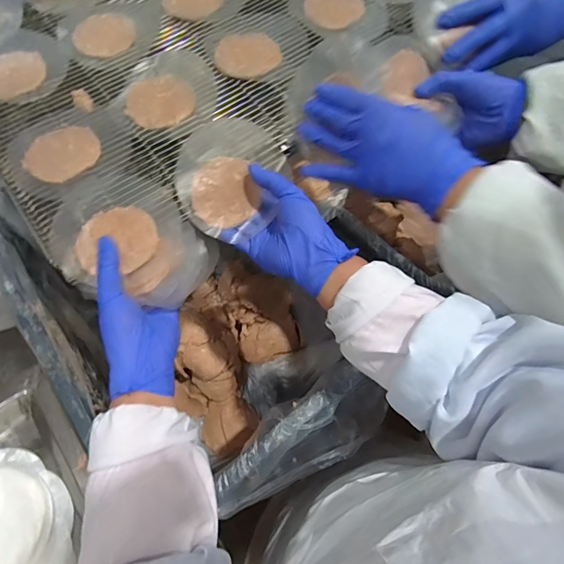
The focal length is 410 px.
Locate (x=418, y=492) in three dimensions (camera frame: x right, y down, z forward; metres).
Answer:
(0.087, 0.135, 0.257)

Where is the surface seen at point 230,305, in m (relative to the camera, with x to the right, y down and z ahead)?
(-0.089, 0.041, 0.691)

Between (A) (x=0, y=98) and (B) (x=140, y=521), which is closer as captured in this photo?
(B) (x=140, y=521)

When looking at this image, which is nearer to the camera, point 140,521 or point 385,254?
point 140,521

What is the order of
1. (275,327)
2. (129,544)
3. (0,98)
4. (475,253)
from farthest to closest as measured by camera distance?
1. (275,327)
2. (0,98)
3. (475,253)
4. (129,544)

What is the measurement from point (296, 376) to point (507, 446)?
16.67 inches

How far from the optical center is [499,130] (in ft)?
1.511

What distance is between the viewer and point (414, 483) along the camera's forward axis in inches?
11.26

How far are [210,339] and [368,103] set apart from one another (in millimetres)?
396

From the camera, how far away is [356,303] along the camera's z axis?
345 mm

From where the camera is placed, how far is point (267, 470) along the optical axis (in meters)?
0.412

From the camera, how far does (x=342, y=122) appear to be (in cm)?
38.7

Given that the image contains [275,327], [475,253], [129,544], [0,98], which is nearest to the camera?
[129,544]

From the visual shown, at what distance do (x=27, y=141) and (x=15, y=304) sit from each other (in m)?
0.198

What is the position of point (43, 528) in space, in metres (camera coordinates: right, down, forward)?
(-0.268, 0.278, 0.440)

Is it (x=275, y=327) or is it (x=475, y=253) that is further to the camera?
(x=275, y=327)

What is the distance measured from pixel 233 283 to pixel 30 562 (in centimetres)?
47.8

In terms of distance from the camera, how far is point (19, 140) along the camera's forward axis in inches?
16.85

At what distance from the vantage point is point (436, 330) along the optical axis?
317 millimetres

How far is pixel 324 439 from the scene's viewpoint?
0.456 meters

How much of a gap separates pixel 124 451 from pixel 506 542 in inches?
9.47

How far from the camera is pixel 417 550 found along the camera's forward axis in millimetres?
186

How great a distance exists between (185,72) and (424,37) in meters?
0.279
